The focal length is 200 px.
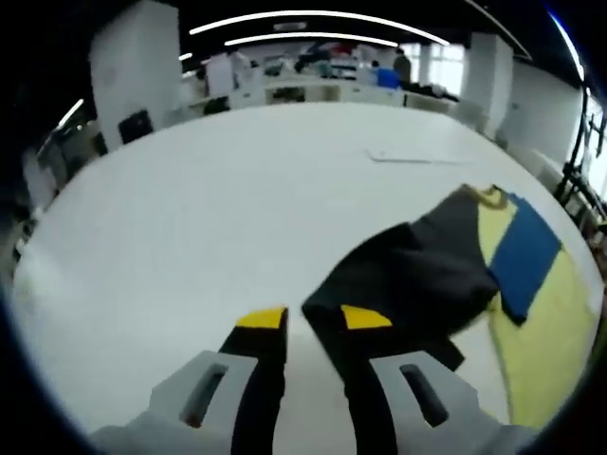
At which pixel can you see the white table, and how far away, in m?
(209, 219), 0.232 m

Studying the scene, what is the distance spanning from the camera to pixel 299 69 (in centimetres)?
450.5

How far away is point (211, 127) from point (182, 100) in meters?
1.763

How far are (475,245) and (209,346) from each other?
294 mm

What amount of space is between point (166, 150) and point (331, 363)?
2.137ft

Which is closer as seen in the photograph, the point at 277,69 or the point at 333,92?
the point at 333,92

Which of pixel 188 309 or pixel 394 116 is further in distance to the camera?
pixel 394 116

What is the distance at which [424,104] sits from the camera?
7.341 ft

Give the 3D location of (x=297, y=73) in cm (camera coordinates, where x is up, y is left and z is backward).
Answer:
(421.5, 38.8, -455.6)

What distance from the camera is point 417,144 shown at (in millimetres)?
417

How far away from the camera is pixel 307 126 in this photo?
0.491 metres

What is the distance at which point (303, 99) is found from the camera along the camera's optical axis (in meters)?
3.988

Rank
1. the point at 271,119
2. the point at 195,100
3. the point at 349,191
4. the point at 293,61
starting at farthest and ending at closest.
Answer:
the point at 293,61 > the point at 195,100 > the point at 271,119 > the point at 349,191

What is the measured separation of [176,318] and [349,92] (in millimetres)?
2310

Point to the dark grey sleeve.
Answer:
(408, 275)

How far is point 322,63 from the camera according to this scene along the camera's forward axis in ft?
14.111

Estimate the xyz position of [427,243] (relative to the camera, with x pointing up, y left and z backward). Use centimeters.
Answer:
(-2.2, -12.4, -19.0)

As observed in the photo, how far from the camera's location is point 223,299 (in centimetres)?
15.6

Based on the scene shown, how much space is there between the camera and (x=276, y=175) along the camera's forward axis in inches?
11.90
